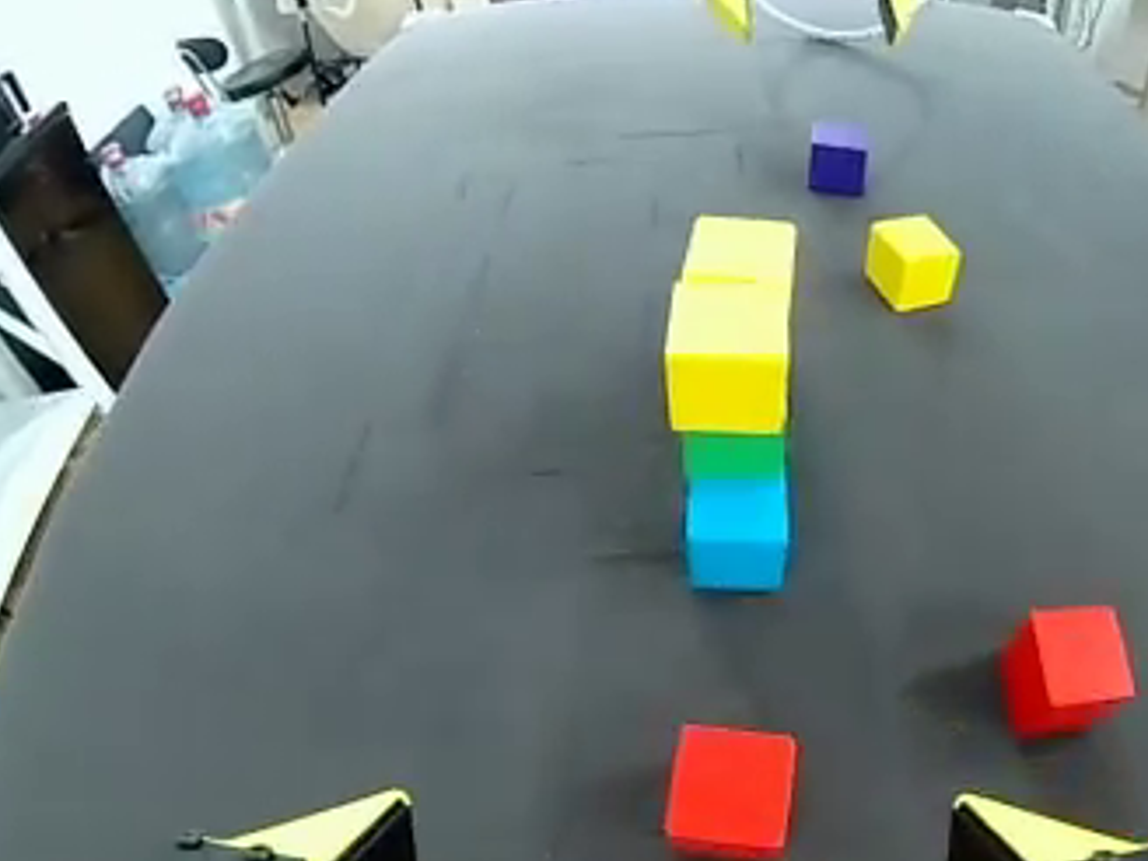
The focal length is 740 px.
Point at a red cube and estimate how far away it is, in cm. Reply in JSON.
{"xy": [733, 775], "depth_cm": 18.1}
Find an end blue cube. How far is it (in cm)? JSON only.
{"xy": [733, 519], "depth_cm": 22.1}
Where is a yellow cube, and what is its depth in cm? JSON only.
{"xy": [911, 260], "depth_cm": 28.9}
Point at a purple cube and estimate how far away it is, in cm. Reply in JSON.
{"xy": [841, 145], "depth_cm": 34.3}
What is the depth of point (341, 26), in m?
1.500
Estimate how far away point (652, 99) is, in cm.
44.4
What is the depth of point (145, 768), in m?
0.210
